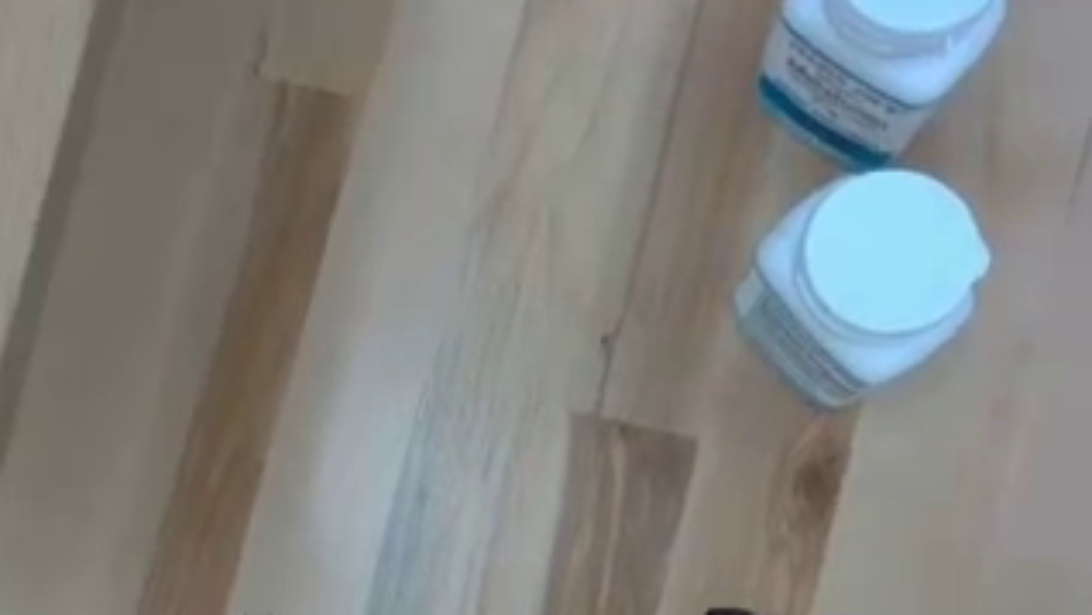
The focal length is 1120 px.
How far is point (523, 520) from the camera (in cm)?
35.3
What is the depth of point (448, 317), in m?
0.361
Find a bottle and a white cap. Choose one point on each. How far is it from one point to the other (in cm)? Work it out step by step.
Bottle: pixel (894, 1), depth ≈ 26.5 cm
White cap: pixel (894, 235), depth ≈ 26.0 cm
Offset in the image plane ≈ 5.7 cm
Depth offset = 26.5 − 26.0 = 0.5 cm
Total distance = √(offset in the image plane² + depth offset²) = √(5.7² + 0.5²) = 5.7 cm
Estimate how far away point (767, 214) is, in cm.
34.7
